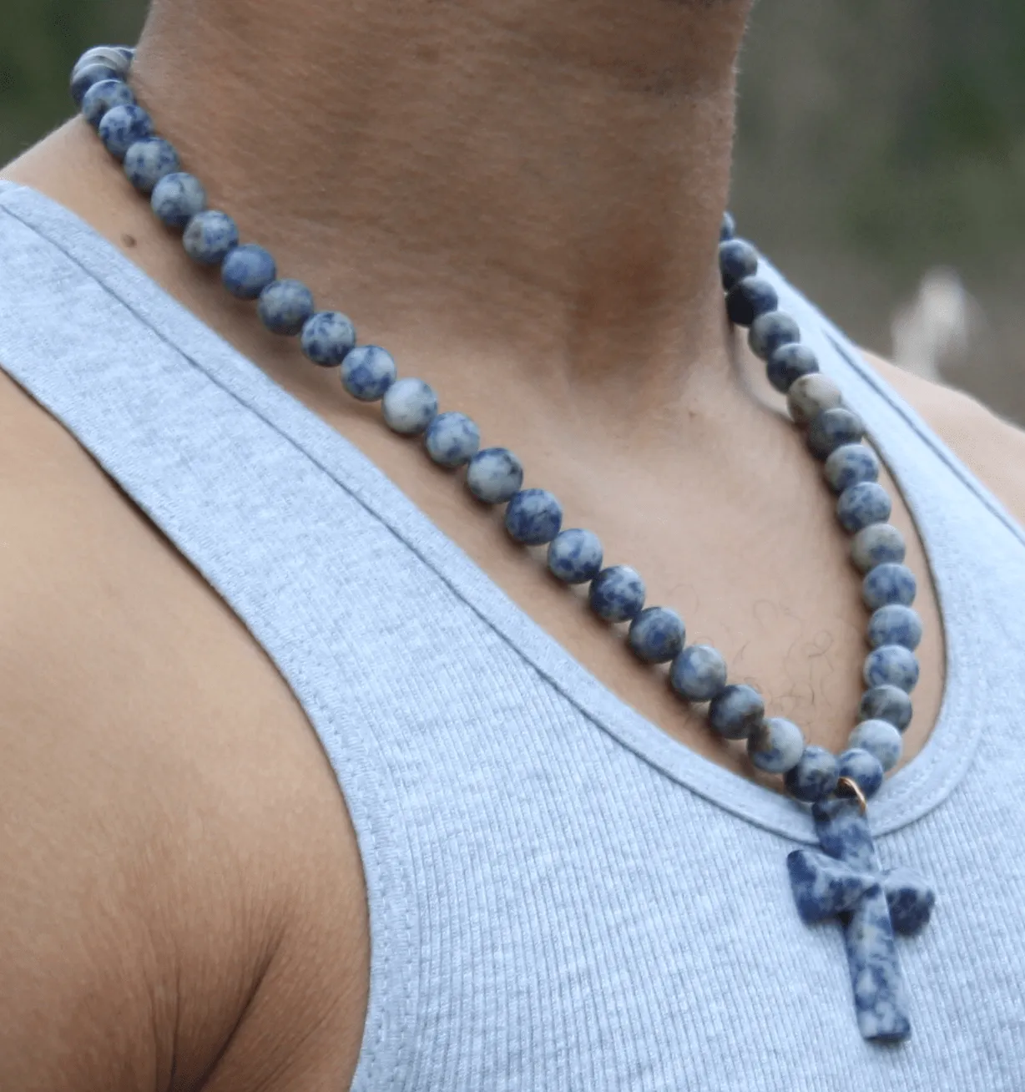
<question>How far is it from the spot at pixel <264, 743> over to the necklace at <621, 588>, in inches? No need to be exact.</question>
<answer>I get 3 inches.</answer>
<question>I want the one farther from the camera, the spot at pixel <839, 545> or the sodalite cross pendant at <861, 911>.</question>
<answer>The spot at pixel <839, 545> is the more distant one.</answer>
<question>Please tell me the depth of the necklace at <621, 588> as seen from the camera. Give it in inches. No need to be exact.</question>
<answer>Its depth is about 16 inches.</answer>
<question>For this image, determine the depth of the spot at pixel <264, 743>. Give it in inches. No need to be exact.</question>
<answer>14 inches from the camera.</answer>
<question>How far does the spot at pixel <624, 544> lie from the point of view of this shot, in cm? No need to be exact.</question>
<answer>Somewhere near 43 centimeters.</answer>
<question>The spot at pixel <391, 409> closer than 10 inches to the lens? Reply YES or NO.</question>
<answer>NO</answer>
